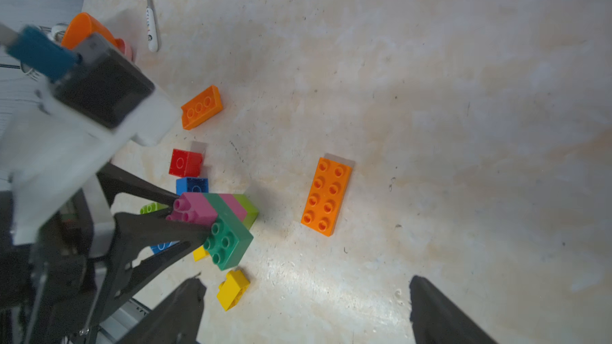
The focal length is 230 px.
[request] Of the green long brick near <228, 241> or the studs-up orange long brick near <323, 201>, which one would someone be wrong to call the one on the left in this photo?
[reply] the studs-up orange long brick
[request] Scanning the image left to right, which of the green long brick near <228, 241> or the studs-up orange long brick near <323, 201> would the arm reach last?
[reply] the studs-up orange long brick
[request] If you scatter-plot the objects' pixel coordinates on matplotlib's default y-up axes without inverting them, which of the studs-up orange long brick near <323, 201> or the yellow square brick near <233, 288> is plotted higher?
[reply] the yellow square brick
